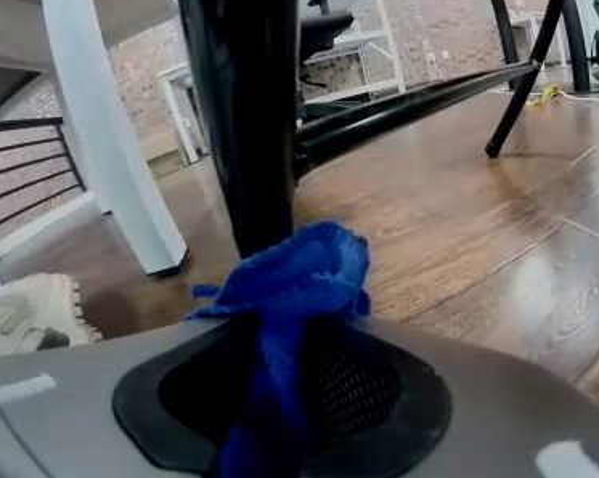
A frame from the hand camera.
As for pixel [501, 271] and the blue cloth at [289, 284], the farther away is pixel [501, 271].
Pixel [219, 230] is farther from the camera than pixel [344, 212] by 7 centimeters.
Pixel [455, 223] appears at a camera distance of 24 centimeters.
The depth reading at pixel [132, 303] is 28 centimeters.
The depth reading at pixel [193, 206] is 60 centimeters.
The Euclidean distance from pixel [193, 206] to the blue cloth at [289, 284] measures 57 centimeters.
